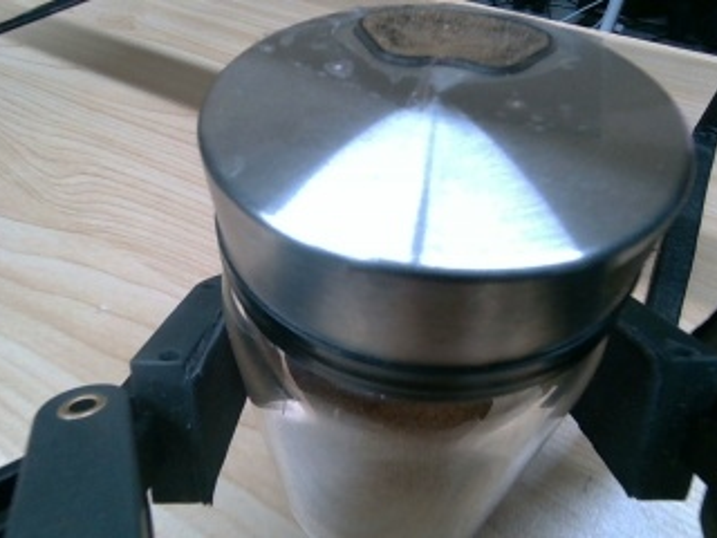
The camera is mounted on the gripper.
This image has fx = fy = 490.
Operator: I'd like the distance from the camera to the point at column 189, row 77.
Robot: 0.311 m or so.
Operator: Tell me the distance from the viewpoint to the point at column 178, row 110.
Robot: Roughly 0.285 m from the viewpoint.
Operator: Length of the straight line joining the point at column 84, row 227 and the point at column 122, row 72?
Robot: Straight line: 0.147 m.
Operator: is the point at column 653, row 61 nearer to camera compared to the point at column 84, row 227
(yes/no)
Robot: No.
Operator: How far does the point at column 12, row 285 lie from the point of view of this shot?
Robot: 0.199 m or so.
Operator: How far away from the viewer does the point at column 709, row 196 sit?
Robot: It's 0.239 m away.
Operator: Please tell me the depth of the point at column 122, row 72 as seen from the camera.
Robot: The depth is 0.315 m.
